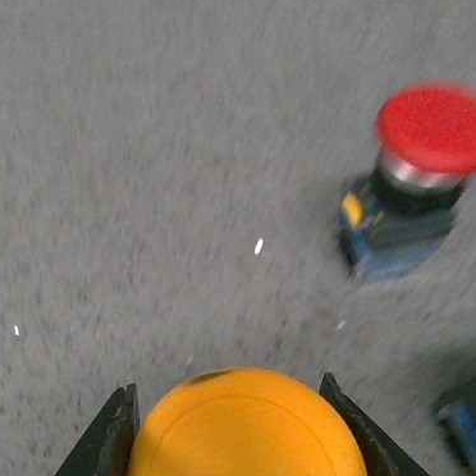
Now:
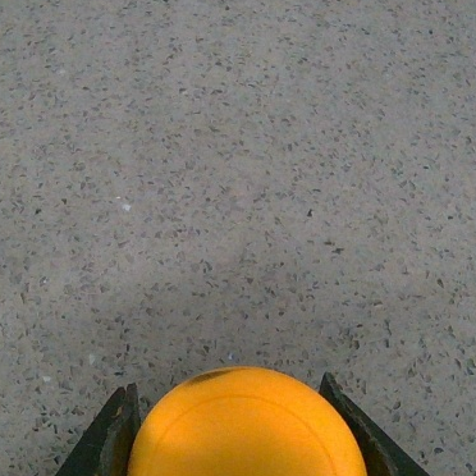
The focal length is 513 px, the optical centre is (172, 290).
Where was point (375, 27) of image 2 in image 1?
out of view
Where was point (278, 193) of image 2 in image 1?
out of view
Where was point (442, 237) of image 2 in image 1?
out of view
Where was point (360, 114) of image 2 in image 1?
out of view
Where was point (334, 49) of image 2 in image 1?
out of view
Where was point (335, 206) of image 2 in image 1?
out of view
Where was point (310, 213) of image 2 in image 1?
out of view
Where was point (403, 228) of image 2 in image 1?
out of view
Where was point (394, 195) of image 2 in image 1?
out of view
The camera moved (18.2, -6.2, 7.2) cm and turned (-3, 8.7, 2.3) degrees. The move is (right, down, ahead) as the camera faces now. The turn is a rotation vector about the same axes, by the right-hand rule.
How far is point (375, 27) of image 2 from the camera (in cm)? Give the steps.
In image 1: out of view, so can't triangulate
Depth by eye ≈ 24.1 cm
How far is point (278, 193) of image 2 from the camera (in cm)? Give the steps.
In image 1: out of view, so can't triangulate
Depth by eye ≈ 19.8 cm
